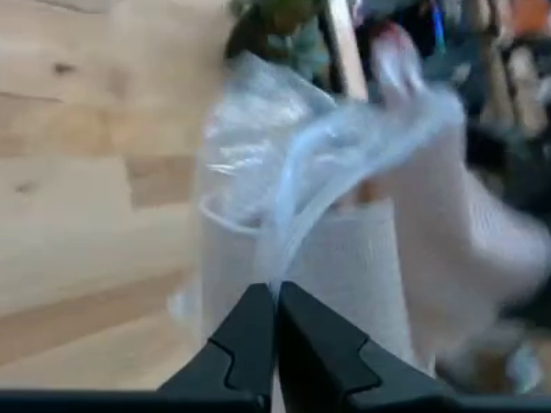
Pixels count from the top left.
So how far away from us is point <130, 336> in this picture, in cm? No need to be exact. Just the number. 35
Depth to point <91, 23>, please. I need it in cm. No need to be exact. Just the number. 38
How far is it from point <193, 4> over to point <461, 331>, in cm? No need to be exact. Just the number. 44
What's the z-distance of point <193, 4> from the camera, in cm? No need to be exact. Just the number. 49
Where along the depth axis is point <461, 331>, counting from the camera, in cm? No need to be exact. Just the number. 17
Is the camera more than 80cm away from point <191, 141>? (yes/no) No
